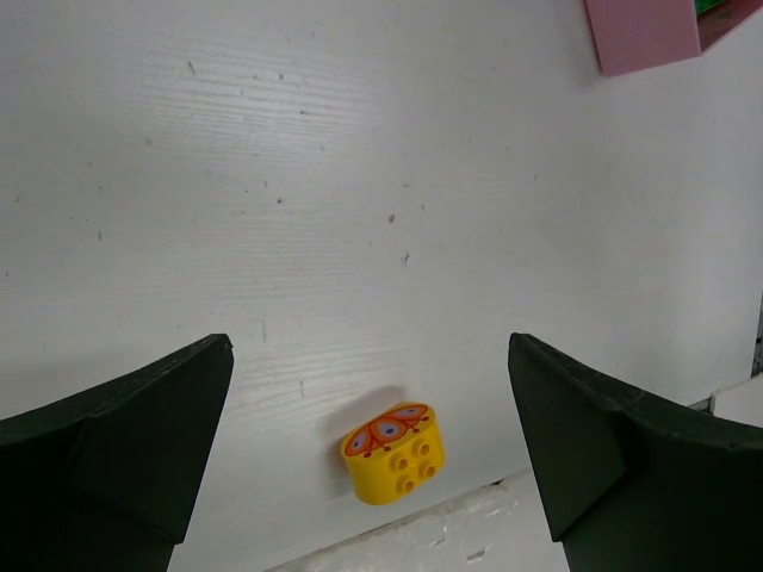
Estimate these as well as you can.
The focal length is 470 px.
Q1. Tell me: does a rightward step of the gripper take it away from the orange-yellow lego near (394, 453)? (Y/N)
A1. N

Q2. In this photo, with respect to the orange-yellow lego near (394, 453), does the pink tray near (639, 35) appear left or right?
A2. Right

Q3. On the screen, to get to the pink tray near (639, 35), which vertical direction does the orange-yellow lego near (394, 453) need to take?
A3. Up

